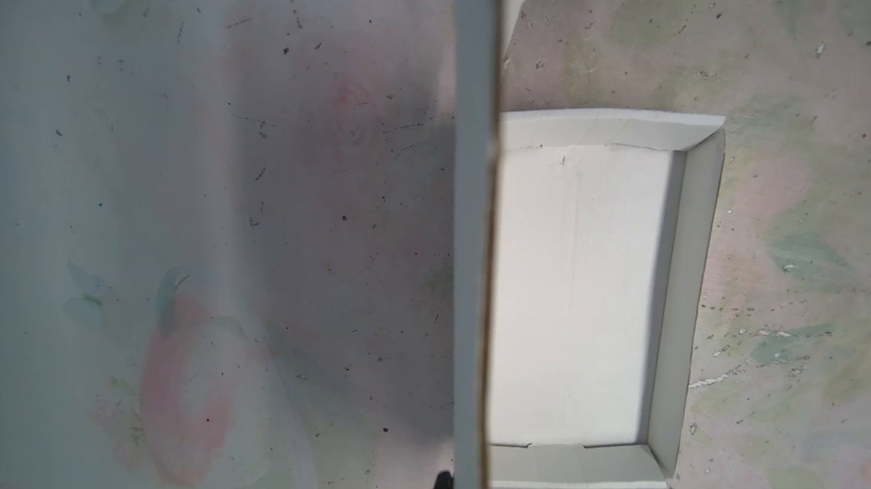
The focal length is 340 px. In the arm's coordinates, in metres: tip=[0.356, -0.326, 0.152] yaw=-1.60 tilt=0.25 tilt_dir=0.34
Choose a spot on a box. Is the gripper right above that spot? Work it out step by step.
Box: pixel (605, 179)
Going straight down, the gripper lands at: (470, 319)
Offset right in the image: about 0.082 m
Offset up in the image: about 0.085 m
Image right, in the arm's axes = (cos(yaw), sin(yaw)) = (cos(-1.60), sin(-1.60)) = (-0.029, -1.000)
Image up, in the arm's axes = (-sin(yaw), cos(yaw)) = (1.000, -0.029)
Move = offset right * image right + offset up * image up = 0.082 * (-0.029, -1.000) + 0.085 * (1.000, -0.029) = (0.083, -0.084) m
Goal = tip + move = (0.356, -0.326) + (0.083, -0.084) = (0.439, -0.410) m
Distance to move = sqrt(0.083^2 + (-0.084)^2) = 0.118 m
Lined up (within 0.02 m)? 0.118 >= 0.02, so no
